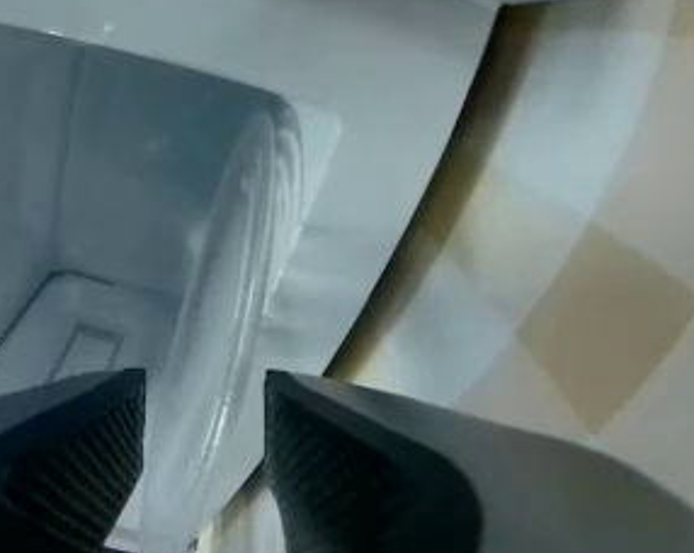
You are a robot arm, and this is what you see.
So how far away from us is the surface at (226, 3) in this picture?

6.0 cm

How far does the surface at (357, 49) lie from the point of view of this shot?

7.4 cm

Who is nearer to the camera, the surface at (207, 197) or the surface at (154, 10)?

the surface at (154, 10)

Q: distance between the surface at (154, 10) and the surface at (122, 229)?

33.0 cm

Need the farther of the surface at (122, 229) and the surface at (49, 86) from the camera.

the surface at (122, 229)

